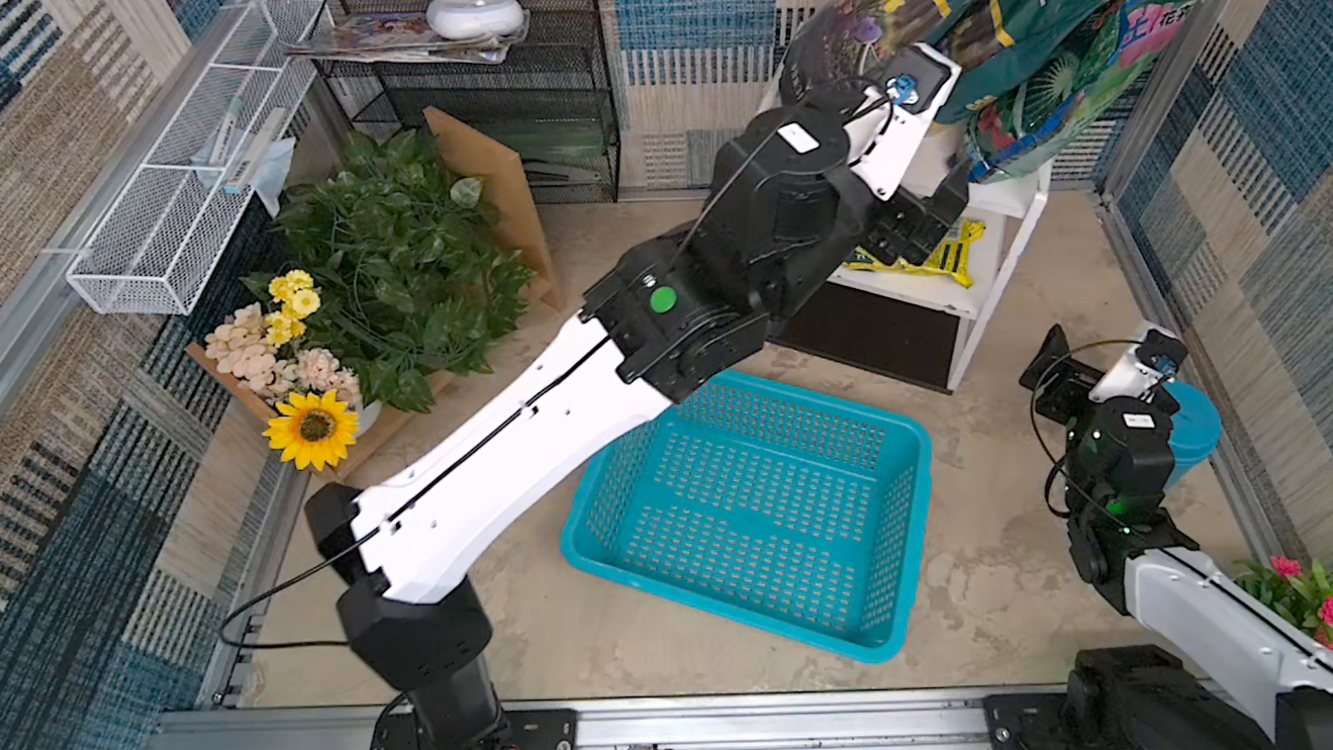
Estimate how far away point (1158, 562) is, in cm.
60.6
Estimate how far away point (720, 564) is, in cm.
86.7
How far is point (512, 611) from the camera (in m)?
0.839
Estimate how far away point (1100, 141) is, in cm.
121.0
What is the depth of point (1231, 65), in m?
0.983
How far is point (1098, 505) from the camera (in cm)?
65.0
